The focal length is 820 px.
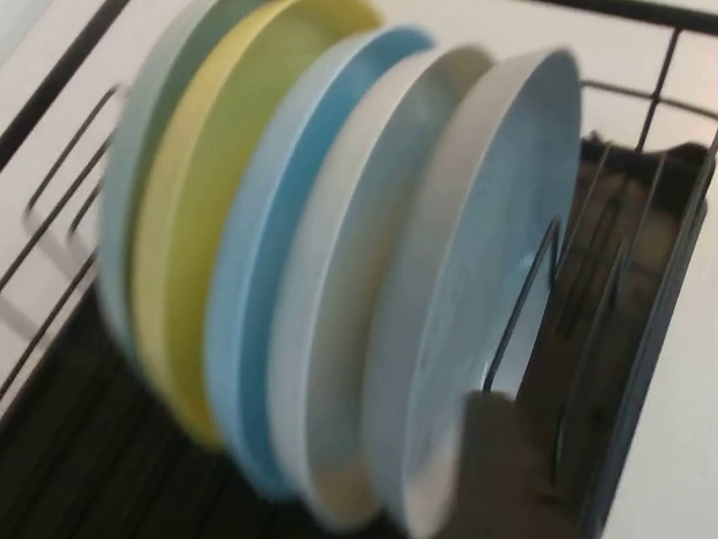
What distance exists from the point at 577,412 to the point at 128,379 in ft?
0.77

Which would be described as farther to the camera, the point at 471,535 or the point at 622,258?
the point at 622,258

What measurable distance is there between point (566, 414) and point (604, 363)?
0.03 metres

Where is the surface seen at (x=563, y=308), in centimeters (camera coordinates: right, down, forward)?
(10.0, 1.9, 40.7)

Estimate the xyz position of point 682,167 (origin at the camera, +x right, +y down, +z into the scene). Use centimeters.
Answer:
(16.4, -5.2, 42.6)

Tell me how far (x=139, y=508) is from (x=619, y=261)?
0.26 meters

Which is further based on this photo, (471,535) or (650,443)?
(650,443)

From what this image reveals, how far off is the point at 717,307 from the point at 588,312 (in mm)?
57

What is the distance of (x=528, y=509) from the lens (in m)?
0.08

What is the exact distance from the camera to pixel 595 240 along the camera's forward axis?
420mm

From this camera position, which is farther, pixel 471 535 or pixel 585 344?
pixel 585 344

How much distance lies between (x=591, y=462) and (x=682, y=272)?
104mm

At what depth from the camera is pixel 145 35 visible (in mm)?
579

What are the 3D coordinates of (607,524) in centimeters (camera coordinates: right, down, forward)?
(10.6, 11.0, 35.7)

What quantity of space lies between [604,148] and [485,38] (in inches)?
4.41

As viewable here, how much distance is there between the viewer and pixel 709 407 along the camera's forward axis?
0.37 meters

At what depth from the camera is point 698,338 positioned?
1.266 ft

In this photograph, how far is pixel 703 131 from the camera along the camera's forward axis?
438mm

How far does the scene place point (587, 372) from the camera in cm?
38.7

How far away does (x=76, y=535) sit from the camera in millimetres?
405

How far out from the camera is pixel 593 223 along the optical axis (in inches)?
16.73
